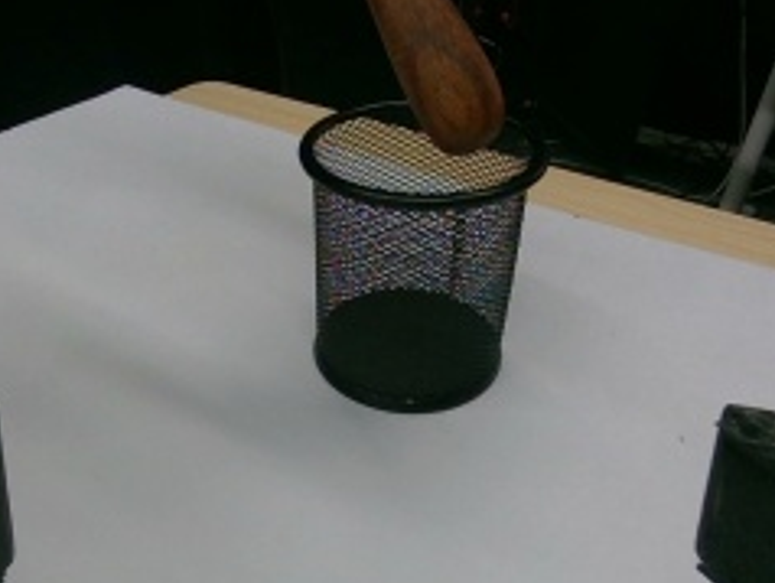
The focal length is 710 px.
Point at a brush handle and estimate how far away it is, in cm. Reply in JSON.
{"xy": [444, 73], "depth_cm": 22.1}
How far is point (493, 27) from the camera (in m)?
1.90
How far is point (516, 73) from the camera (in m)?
1.86
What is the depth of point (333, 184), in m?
0.24
